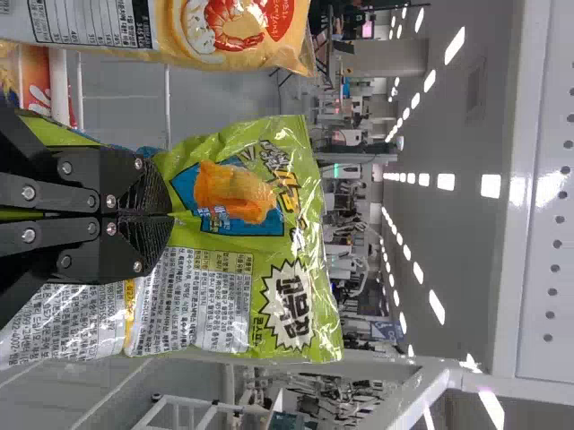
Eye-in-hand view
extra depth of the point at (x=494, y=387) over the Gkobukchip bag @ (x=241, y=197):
4.1 centimeters
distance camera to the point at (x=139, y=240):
15.2 centimeters
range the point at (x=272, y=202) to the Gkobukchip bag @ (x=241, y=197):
1.8 centimeters
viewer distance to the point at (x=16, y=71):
25.5 centimeters
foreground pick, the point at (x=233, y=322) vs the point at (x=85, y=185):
the point at (x=85, y=185)
